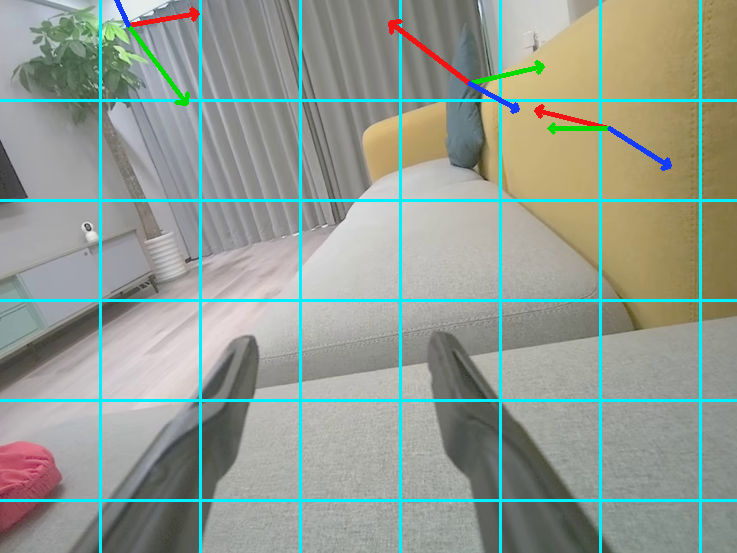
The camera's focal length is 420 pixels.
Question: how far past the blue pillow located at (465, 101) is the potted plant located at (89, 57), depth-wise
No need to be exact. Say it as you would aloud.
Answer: One hundred fourteen centimetres

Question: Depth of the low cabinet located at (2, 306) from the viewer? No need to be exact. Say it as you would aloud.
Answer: One hundred ninety-one centimetres

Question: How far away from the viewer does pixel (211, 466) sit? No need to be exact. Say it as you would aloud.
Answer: Seven centimetres

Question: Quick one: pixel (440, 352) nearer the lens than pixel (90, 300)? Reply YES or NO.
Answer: YES

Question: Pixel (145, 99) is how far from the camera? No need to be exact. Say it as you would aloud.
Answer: Three hundred seventy-two centimetres

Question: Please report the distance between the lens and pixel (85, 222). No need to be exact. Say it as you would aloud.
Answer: Two hundred ninety-four centimetres

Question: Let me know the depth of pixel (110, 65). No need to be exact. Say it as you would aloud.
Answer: Two hundred ninety-four centimetres

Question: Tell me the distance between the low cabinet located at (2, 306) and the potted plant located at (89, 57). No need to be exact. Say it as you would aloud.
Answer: One hundred eighty-six centimetres

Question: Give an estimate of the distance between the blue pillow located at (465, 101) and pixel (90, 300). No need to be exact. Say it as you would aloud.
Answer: Two hundred thirty-one centimetres

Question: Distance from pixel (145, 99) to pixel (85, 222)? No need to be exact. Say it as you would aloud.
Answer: One hundred forty-one centimetres

